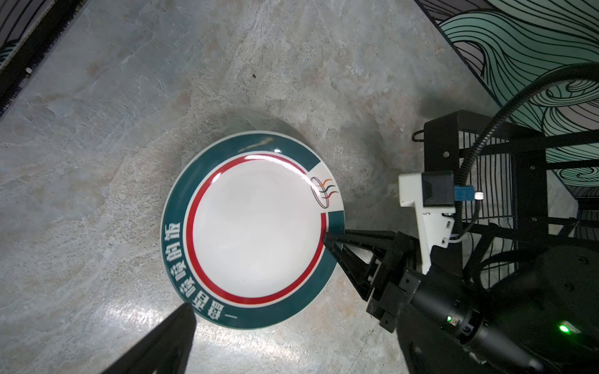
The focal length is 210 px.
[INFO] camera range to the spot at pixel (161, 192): 8.2 inches
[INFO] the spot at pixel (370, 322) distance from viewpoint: 12.2 inches
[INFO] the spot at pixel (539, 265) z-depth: 6.0 inches
